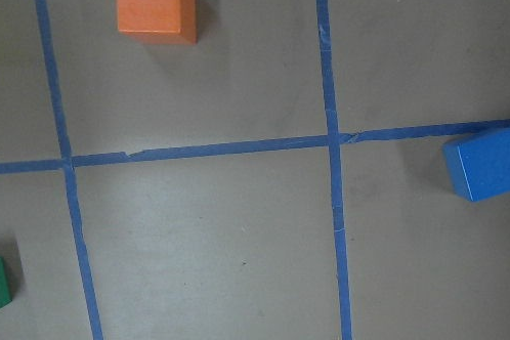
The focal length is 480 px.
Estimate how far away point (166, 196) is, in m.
0.439
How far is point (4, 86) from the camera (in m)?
0.420
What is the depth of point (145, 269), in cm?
45.3
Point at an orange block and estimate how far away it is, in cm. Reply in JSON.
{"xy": [155, 15], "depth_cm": 36.2}
